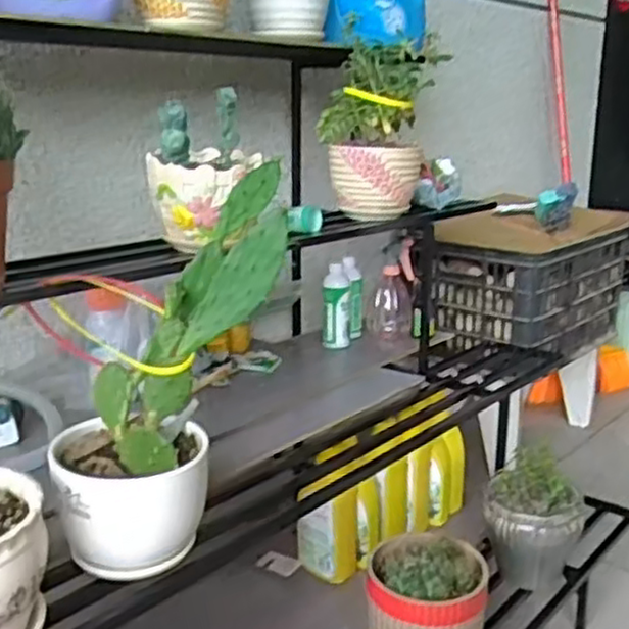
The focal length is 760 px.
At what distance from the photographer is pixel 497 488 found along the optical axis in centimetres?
104.8

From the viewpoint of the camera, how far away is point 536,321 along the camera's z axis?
1.37m

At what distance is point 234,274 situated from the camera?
645mm

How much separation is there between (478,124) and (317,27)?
75.0 cm

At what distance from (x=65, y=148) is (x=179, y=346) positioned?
0.52 metres

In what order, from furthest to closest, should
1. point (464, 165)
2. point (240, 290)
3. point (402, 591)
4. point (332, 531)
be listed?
point (464, 165)
point (332, 531)
point (402, 591)
point (240, 290)

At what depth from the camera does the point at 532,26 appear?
1756 millimetres

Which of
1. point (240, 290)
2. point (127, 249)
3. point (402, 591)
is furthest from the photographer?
point (127, 249)

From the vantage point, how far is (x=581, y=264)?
1472mm

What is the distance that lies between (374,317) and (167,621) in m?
0.60

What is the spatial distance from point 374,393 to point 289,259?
0.28 m

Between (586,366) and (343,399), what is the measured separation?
2.427ft

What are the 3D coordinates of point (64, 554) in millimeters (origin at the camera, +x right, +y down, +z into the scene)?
(-219, 211, 673)

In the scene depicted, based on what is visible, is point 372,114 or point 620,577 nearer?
point 372,114

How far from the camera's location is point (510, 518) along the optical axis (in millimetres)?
1000

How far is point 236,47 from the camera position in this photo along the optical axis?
1.13 m

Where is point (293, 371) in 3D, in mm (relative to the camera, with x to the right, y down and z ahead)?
(-36, 98, 1311)

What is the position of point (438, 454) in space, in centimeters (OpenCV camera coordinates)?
(19.1, 21.6, 116.4)

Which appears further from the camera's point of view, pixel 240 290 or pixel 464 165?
pixel 464 165

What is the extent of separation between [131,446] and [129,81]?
0.61 meters

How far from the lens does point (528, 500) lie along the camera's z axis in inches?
40.65

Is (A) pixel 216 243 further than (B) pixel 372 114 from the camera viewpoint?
No

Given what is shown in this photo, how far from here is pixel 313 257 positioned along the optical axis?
4.642ft
